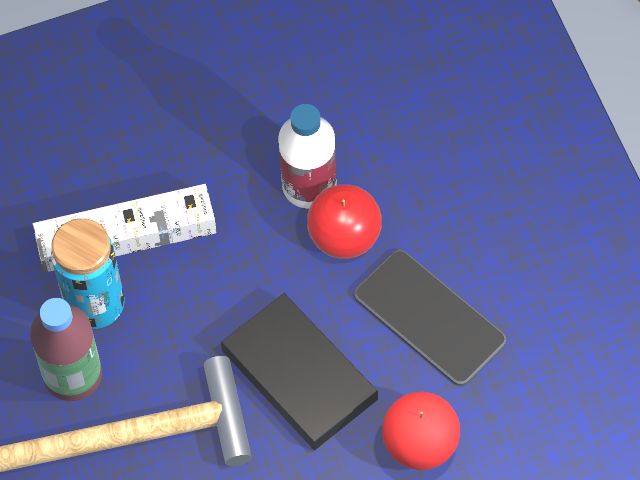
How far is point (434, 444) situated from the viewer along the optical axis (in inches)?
94.97

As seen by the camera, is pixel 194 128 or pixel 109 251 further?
pixel 194 128

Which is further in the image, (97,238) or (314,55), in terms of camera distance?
(314,55)

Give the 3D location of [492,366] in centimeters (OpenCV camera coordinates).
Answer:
(17.5, 12.8, 251.5)

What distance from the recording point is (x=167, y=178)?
2621 millimetres

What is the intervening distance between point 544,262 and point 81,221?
0.485 meters

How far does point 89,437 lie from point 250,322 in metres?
0.202

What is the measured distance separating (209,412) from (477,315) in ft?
0.963

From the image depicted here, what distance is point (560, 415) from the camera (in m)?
2.489

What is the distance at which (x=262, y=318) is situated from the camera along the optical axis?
251.9 cm

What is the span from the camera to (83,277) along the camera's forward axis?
243.5 cm

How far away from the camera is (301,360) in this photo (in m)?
2.497

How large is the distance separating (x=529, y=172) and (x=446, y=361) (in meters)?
0.240

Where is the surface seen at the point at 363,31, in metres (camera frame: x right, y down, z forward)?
(0.047, -0.227, 2.698)

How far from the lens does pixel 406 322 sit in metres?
2.530

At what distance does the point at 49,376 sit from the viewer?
2.464 m

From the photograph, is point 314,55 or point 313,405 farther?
point 314,55
